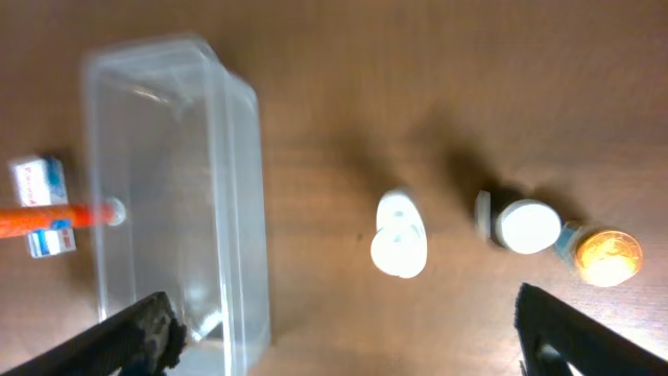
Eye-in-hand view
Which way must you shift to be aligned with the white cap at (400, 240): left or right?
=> Going by the photo, right.
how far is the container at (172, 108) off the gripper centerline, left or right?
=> Approximately 192 mm left.
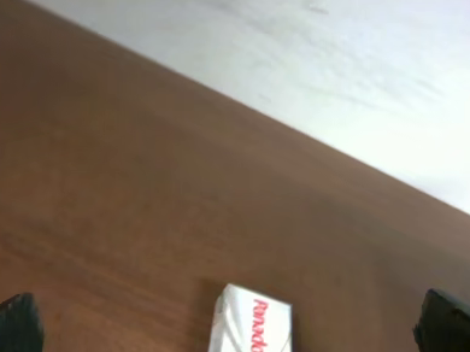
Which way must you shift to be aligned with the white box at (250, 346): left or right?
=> Going by the photo, right.
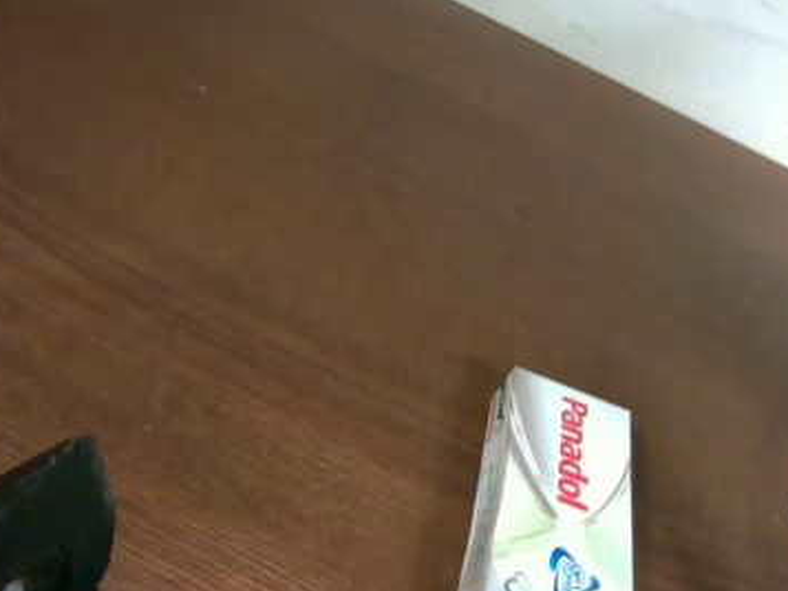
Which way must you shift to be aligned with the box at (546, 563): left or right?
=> Going by the photo, right.
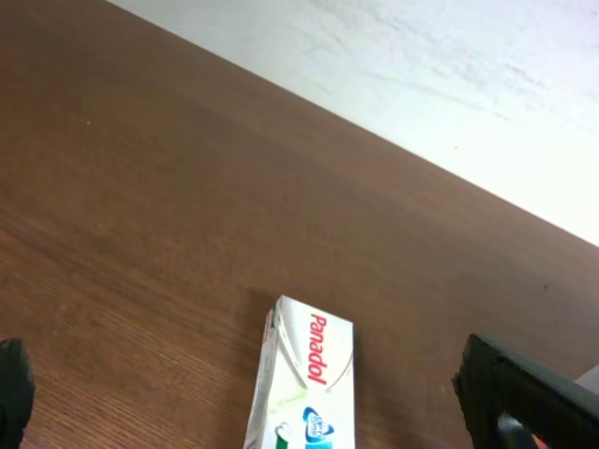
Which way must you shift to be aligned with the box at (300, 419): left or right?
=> Going by the photo, right.
